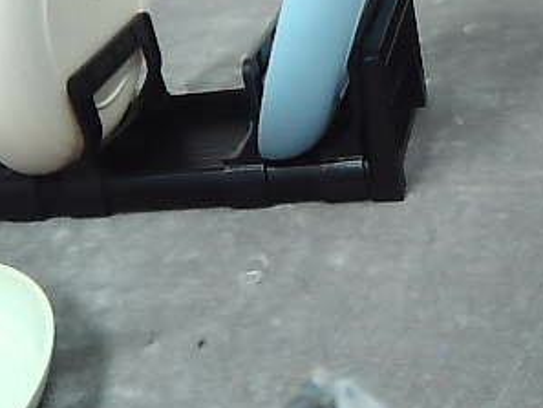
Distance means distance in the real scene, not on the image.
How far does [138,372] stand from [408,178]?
0.170m

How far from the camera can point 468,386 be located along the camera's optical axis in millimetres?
288

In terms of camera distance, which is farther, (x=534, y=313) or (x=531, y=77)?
(x=531, y=77)

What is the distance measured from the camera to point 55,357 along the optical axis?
365 millimetres

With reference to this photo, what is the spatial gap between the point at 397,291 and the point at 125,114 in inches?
8.86

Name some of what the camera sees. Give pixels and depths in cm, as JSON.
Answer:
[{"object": "rack", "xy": [192, 169], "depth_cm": 44.2}]

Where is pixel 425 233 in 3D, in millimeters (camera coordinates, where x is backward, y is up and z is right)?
(-376, -13, 71)

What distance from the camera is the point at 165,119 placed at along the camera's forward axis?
53.1 cm

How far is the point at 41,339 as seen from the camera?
34.5 cm

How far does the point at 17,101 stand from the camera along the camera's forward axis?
1.316ft

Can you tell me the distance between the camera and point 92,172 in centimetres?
45.6

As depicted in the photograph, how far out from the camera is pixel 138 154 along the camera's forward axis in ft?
1.642

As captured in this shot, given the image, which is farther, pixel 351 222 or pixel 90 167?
pixel 90 167

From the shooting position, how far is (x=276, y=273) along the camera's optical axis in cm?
37.7

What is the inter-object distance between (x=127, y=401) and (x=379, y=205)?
0.509 ft

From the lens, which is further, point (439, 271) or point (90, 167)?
point (90, 167)

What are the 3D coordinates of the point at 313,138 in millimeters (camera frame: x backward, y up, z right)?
(-396, 32, 20)

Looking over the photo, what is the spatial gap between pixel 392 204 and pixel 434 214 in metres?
0.025
